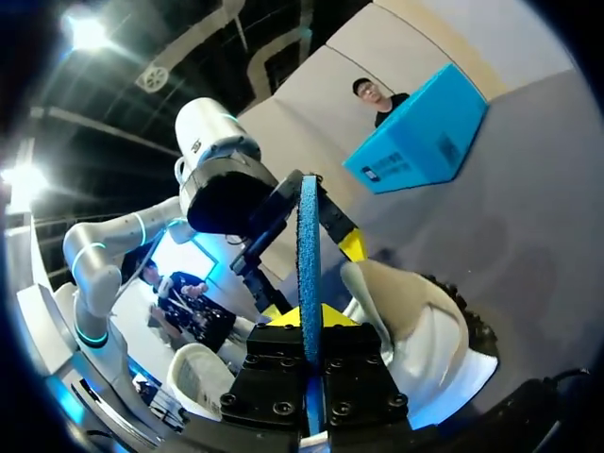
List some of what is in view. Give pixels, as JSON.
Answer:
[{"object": "insole", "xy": [310, 245]}]

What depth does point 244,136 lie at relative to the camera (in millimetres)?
209

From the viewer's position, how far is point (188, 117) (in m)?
0.22

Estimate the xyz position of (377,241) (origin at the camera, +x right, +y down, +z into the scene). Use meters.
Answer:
(0.124, 0.018, 0.378)

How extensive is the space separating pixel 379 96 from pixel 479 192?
142.0 centimetres

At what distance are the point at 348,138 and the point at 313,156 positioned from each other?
1.296 ft

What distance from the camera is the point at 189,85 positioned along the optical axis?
8.891 ft

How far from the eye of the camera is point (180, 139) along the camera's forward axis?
222mm

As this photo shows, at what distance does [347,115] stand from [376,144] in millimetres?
1559

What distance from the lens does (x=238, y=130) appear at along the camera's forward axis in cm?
21.0

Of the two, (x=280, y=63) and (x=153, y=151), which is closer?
(x=153, y=151)

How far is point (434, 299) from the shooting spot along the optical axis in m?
0.08

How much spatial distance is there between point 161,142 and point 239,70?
2468 millimetres

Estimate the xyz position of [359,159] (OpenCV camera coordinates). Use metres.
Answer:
(0.116, -0.190, 0.491)

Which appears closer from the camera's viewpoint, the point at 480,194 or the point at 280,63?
the point at 480,194

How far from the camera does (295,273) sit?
772mm

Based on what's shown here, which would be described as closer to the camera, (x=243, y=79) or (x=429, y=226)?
(x=429, y=226)

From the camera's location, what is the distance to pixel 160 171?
12.136 feet
